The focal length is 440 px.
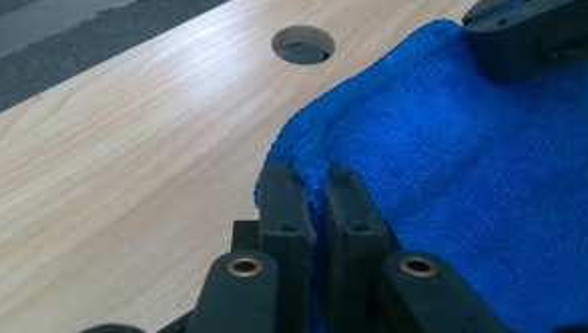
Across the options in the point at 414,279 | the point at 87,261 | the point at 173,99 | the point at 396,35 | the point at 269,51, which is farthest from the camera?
the point at 396,35

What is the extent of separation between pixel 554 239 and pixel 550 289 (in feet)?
0.055

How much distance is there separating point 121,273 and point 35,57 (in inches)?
46.58

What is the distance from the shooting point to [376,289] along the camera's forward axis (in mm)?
77

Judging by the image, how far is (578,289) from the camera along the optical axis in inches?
6.06

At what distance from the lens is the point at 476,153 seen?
0.455 feet

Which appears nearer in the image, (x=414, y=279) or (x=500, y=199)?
(x=414, y=279)

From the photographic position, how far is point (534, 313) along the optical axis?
14.8cm

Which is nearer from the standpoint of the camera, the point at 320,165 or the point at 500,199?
the point at 320,165

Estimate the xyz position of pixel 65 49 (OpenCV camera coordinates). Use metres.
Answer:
(-0.645, -0.331, 1.182)

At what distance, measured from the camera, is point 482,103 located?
0.463 ft

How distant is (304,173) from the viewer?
0.098 metres

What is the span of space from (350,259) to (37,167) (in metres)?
0.246

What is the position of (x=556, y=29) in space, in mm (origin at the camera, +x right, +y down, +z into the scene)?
(75, -39, 131)

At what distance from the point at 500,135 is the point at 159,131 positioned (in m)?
0.206

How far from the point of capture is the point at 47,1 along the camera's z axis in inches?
51.74

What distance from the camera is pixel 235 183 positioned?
0.259m

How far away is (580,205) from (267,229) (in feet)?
0.411

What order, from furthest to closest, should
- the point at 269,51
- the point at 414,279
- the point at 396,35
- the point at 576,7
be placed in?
the point at 396,35
the point at 269,51
the point at 576,7
the point at 414,279

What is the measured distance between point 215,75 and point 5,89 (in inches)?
40.73

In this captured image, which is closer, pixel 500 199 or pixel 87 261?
pixel 500 199

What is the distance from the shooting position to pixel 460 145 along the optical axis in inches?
5.23

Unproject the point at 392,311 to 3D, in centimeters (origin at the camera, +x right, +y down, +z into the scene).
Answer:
(1.5, 2.2, 6.6)
